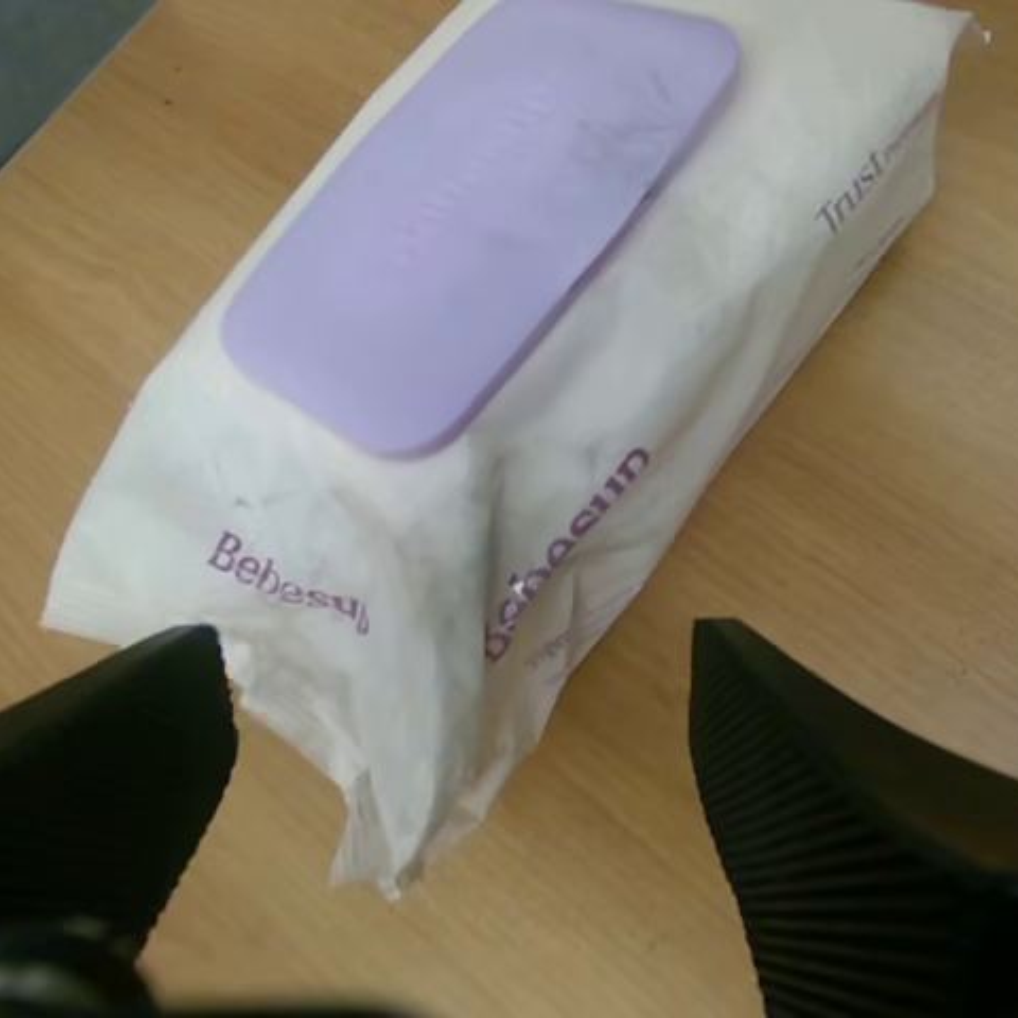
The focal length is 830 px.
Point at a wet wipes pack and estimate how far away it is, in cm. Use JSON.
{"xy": [560, 406], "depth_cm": 14.9}
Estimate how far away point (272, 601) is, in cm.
17.3
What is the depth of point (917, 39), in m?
0.163
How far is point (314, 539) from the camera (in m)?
0.167
